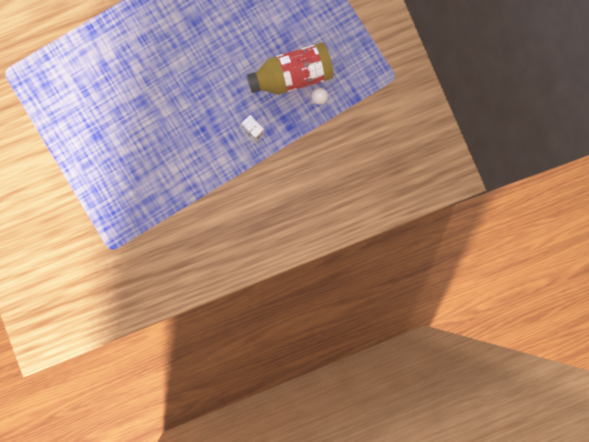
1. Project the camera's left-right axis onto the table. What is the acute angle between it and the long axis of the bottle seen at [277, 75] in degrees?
about 17°
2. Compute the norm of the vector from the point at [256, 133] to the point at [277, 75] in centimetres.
about 9.2 cm
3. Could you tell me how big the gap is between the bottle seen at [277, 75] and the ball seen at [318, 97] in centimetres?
about 0.7 cm
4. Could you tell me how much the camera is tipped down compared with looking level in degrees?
about 84°
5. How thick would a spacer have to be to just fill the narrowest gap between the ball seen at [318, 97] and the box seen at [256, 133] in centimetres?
about 9.3 cm
